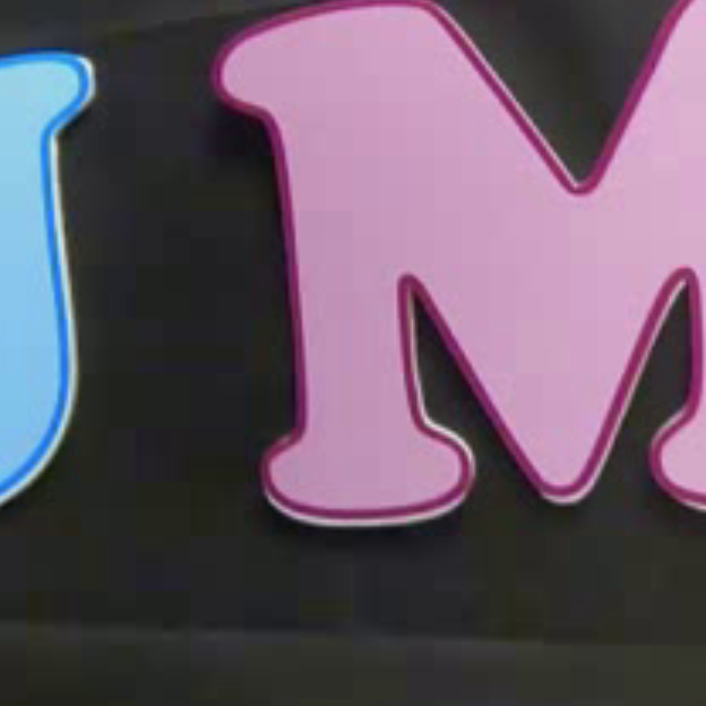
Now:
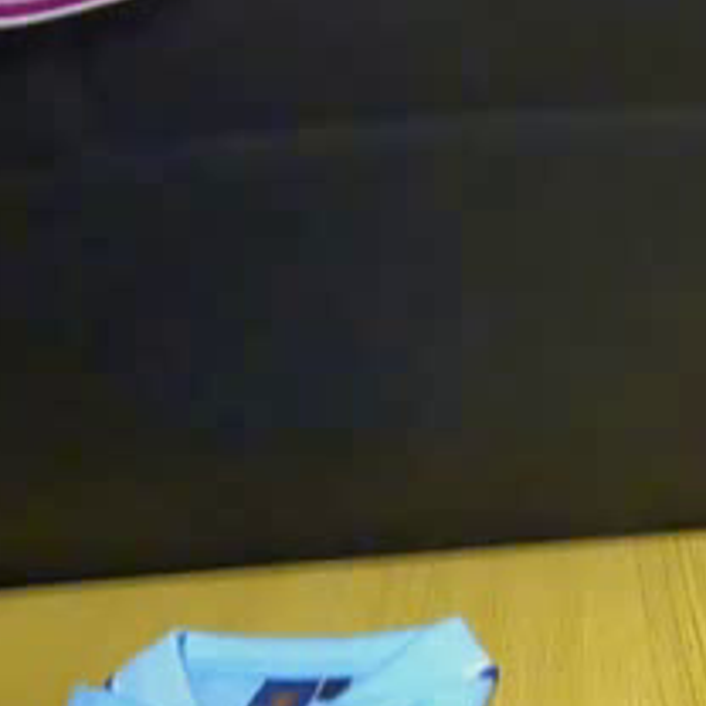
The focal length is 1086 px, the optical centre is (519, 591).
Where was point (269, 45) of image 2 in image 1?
[491, 569]
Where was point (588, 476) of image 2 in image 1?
out of view
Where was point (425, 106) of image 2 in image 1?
[605, 651]
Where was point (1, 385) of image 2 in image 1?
out of view
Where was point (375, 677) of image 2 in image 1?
out of view
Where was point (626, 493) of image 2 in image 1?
out of view
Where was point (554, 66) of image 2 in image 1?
out of view
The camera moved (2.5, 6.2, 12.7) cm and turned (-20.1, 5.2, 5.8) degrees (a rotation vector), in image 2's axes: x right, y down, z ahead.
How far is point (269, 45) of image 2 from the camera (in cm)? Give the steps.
In image 1: (491, 569)
Lens distortion: too large to triangulate
Estimated depth ≈ 36.8 cm
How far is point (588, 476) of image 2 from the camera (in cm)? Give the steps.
In image 1: out of view, so can't triangulate
Estimated depth ≈ 51.2 cm
